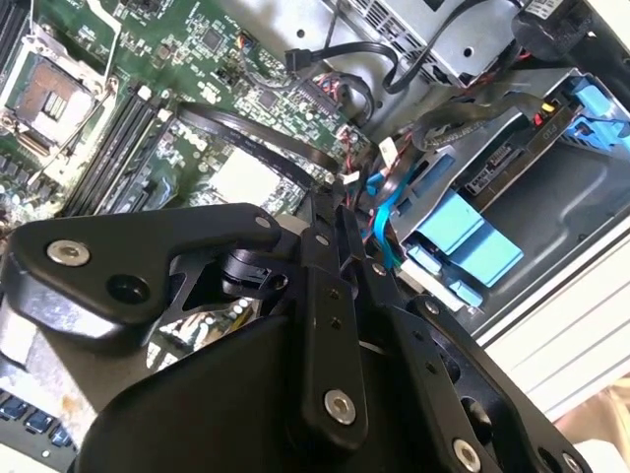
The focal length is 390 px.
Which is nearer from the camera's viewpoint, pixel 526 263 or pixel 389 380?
pixel 389 380

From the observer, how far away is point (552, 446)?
0.262ft

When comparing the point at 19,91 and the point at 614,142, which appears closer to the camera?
the point at 614,142

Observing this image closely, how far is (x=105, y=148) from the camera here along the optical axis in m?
0.316

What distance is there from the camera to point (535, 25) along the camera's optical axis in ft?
0.581

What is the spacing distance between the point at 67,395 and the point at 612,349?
50.4cm

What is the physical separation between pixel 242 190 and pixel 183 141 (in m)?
0.063

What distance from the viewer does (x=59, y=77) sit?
0.300 metres

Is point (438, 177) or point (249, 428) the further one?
point (438, 177)

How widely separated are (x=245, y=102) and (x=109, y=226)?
0.251 metres

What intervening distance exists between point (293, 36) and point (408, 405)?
0.294 meters

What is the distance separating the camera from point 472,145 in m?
0.206

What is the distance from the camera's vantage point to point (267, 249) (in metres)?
0.106

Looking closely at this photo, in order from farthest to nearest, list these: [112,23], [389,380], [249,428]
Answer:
1. [112,23]
2. [389,380]
3. [249,428]

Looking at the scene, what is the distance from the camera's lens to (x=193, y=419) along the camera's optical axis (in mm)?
58

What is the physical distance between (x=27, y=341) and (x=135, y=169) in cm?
28.3

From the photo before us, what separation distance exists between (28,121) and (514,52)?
1.177ft

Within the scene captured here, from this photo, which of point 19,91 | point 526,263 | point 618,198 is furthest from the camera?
point 19,91

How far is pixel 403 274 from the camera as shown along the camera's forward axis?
0.875 feet

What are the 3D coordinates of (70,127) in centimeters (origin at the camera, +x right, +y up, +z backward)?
(-19.9, 8.8, -31.6)

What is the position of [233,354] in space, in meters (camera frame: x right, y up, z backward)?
(-0.015, -0.022, -0.073)

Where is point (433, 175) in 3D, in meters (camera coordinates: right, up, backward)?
(0.070, 0.035, -0.226)

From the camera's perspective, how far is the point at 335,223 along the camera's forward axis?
137mm
